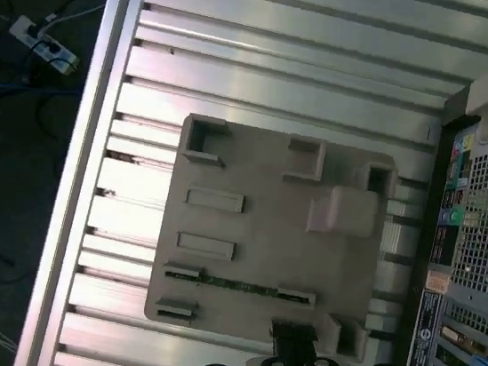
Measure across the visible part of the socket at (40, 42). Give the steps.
True span ≈ 23.8 cm
Edges: (15, 22), (74, 68)
Span in pixels = sqrt((74 - 15)^2 + (68 - 22)^2) = 75 px
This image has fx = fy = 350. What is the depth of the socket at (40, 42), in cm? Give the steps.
Distance = focal length * true span / span in pixels = 350 * 23.8 / 75 = 111.1 cm
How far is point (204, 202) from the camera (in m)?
0.339
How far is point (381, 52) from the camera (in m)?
0.364
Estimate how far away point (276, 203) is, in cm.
34.8
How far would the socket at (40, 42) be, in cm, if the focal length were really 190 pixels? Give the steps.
Distance = focal length * true span / span in pixels = 190 * 23.8 / 75 = 60.3 cm
